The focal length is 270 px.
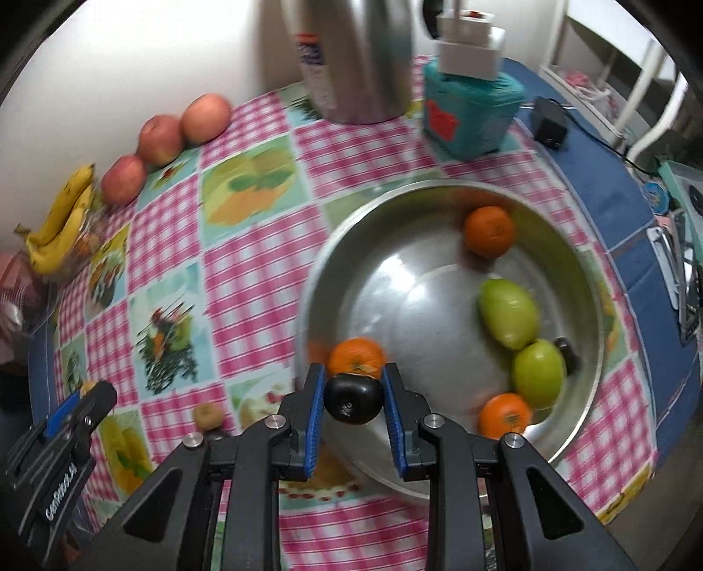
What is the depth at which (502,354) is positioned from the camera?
177mm

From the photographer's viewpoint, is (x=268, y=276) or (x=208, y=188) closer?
(x=268, y=276)

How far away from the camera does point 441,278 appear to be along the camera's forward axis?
19.9 cm

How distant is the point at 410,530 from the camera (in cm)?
14.7

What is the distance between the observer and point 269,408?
19.0 cm

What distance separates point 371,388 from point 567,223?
0.828 ft

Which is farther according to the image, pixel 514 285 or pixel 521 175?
pixel 521 175

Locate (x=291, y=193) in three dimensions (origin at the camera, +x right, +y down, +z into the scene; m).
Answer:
(-0.055, -0.101, 0.235)

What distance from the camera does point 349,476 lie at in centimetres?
17.0

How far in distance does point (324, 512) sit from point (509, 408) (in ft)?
0.514

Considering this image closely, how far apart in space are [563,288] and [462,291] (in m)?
0.092

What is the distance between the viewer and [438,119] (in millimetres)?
203

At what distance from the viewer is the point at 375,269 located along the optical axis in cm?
20.3

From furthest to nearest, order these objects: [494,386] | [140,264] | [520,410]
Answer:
1. [140,264]
2. [494,386]
3. [520,410]

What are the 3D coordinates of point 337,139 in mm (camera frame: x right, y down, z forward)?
(-14, -172, 248)

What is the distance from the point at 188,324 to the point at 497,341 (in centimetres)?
26.3

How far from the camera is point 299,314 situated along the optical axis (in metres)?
0.172

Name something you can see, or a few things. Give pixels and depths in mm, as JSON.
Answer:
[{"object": "teal box", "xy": [472, 112], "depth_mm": 163}, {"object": "black adapter", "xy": [548, 125], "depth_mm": 191}, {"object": "small dark fruit", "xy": [568, 352], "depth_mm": 150}, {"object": "steel bowl", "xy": [334, 272], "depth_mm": 185}]
